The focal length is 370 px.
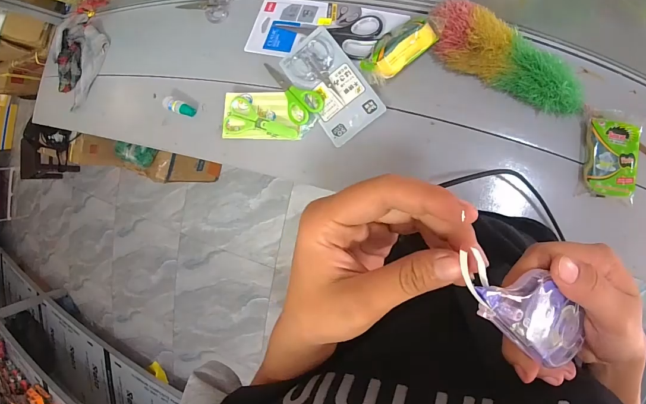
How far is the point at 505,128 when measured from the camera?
44.7 cm

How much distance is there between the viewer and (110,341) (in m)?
1.83

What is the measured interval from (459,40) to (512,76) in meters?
0.08

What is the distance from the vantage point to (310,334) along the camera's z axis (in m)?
0.17

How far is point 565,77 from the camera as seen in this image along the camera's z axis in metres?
0.38

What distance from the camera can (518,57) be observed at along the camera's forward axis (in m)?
0.40

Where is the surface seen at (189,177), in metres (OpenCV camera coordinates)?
(-0.514, -0.102, 1.335)

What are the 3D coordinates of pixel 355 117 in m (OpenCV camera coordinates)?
(0.043, -0.119, 0.507)

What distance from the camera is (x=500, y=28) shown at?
1.287ft

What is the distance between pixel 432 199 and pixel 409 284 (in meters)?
0.04

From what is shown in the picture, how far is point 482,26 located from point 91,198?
2.32 m

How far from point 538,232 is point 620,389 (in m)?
0.27

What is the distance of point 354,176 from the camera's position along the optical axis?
1.737 feet

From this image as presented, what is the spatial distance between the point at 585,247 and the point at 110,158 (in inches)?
56.64

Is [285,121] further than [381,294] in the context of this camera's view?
Yes

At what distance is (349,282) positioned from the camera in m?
0.16

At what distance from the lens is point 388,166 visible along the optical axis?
1.673 ft

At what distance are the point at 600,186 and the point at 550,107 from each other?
5.02 inches

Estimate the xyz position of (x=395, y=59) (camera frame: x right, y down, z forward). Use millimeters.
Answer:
(83, -177, 420)
